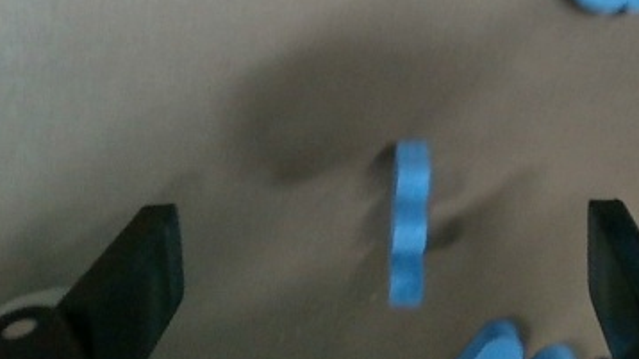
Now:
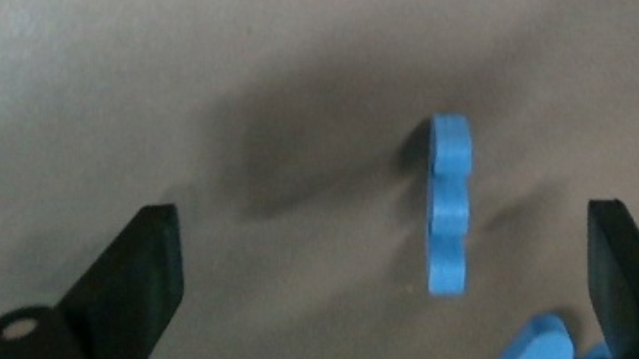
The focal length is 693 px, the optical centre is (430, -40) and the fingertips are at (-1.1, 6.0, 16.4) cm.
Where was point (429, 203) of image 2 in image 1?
[391, 224]
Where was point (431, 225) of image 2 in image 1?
[392, 244]
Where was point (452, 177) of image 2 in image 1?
[411, 202]
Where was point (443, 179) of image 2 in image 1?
[403, 203]
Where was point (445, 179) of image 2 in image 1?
[405, 203]
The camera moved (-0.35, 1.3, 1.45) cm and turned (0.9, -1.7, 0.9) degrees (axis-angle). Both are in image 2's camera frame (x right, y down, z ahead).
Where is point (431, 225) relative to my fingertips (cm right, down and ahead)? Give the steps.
Same point in image 1: (392, 244)
Lens distortion: small
With the camera's turn undone = (392, 244) rotated by (-0.9, 1.7, -0.9) degrees = (417, 257)
Disparity in y = 257 − 225 = 32 px
Pixels from centre = 257 − (-40) = 297 px
Depth = (focal length × move down − pixels from centre × move ahead) ÷ disparity = (693 × 1.3 − 297 × 1.45) ÷ 32 = (900.9 − 430.65) ÷ 32 = 470.25 ÷ 32 = 14.7 cm
Right of the camera = (x − centre x) × depth ÷ focal length = (431 − 430) × 14.7 ÷ 693 = 0.0 cm
Down from the camera = (y − centre y) × depth ÷ focal length = (225 − (-40)) × 14.7 ÷ 693 = 5.6 cm
Offset = (right, down, depth) − fingertips = (0.0, 5.6, 14.7) − (-1.1, 6.0, 16.4) = (1.1, -0.4, -1.7) cm
Would closing now pinch that exact spot? yes
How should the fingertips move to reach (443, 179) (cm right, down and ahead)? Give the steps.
Same point in image 1: (403, 203)
Lens distortion: small
With the camera's turn undone = (403, 203) rotated by (-0.9, 1.7, -0.9) degrees = (427, 215)
Disparity in y = 215 − 179 = 36 px
Pixels from centre = 215 − (-40) = 255 px
Depth = (focal length × move down − pixels from centre × move ahead) ÷ disparity = (693 × 1.3 − 255 × 1.45) ÷ 36 = (900.9 − 369.75) ÷ 36 = 531.15 ÷ 36 = 14.8 cm
Right of the camera = (x − centre x) × depth ÷ focal length = (443 − 430) × 14.8 ÷ 693 = 0.3 cm
Down from the camera = (y − centre y) × depth ÷ focal length = (179 − (-40)) × 14.8 ÷ 693 = 4.7 cm
Offset = (right, down, depth) − fingertips = (0.3, 4.7, 14.8) − (-1.1, 6.0, 16.4) = (1.4, -1.3, -1.6) cm
Would closing now pinch that exact spot? maybe
